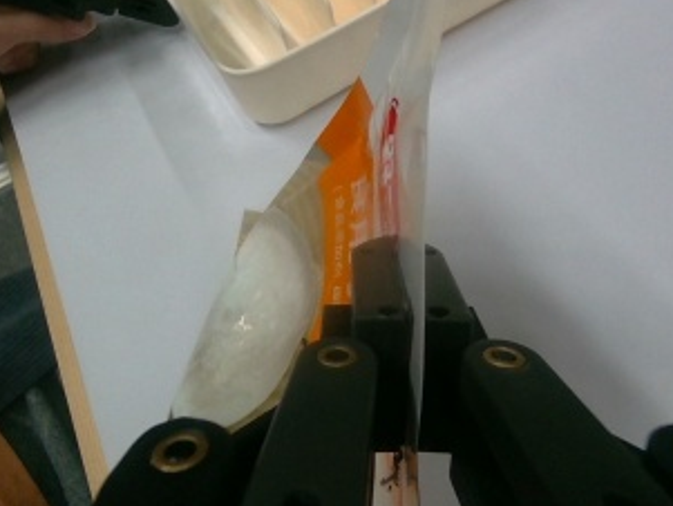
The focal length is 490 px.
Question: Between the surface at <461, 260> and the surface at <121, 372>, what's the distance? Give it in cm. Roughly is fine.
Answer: The distance is about 17 cm.

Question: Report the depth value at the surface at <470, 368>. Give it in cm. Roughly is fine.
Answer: The camera is 7 cm from the surface at <470, 368>.

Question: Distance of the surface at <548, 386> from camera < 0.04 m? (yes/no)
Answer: No

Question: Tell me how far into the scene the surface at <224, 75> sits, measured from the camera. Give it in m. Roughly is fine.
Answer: About 0.25 m from the camera.

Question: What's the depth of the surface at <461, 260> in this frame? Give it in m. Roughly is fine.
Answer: The camera is 0.23 m from the surface at <461, 260>.

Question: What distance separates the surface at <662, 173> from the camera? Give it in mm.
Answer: The camera is 231 mm from the surface at <662, 173>.

